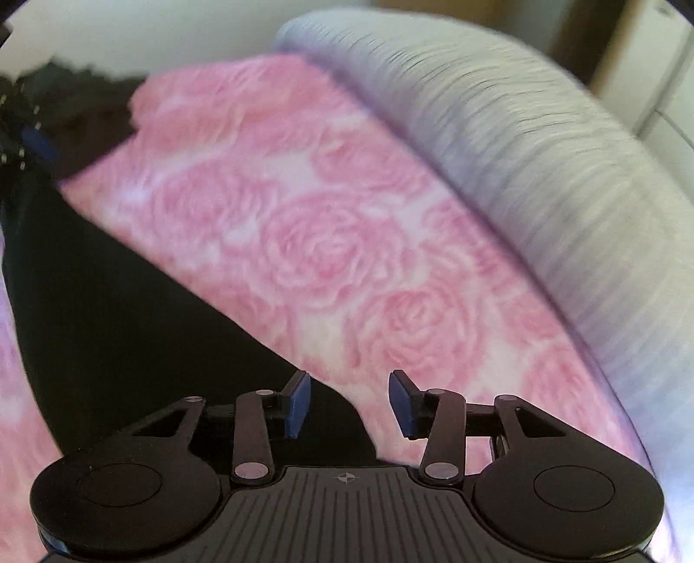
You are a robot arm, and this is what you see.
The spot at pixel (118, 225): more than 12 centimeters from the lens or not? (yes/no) Yes.
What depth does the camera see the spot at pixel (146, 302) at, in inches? Approximately 7.6 inches.
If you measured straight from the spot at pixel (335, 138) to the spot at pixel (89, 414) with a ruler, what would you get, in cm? Approximately 33.8 centimeters.
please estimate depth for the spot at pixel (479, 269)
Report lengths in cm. Approximately 26.4 centimeters.
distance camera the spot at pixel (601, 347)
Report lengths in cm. Approximately 24.5 centimeters.
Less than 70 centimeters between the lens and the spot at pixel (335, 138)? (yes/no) Yes.
